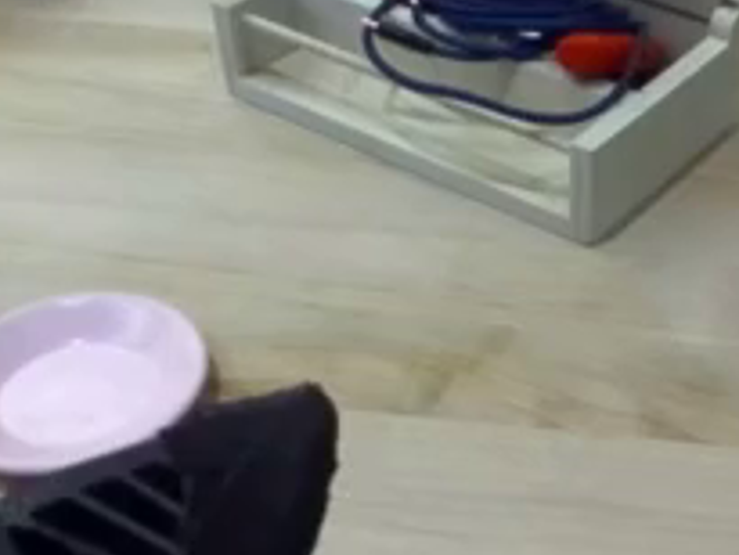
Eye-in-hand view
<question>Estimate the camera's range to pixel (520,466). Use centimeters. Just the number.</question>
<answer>38.7</answer>
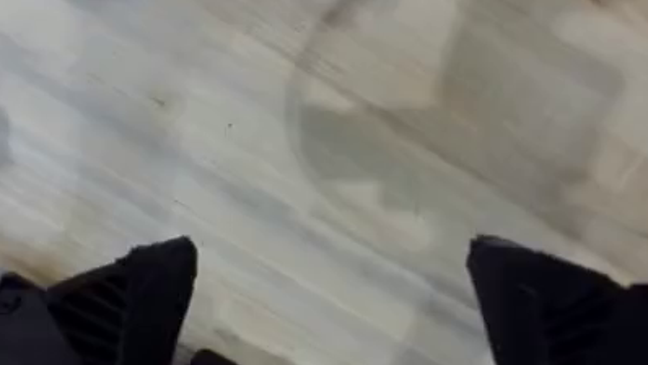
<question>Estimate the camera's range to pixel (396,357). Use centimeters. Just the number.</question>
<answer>48.0</answer>
